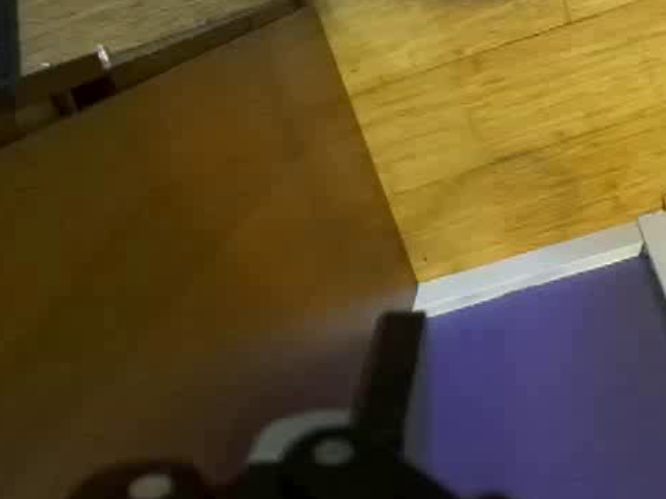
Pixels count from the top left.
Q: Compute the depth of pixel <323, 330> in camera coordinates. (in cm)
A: 92.5
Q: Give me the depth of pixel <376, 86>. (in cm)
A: 130.1
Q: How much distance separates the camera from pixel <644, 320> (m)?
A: 1.043
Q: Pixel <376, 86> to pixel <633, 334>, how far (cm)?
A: 48.0
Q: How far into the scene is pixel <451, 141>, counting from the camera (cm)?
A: 130.9
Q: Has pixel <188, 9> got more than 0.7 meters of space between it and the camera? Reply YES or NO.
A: YES
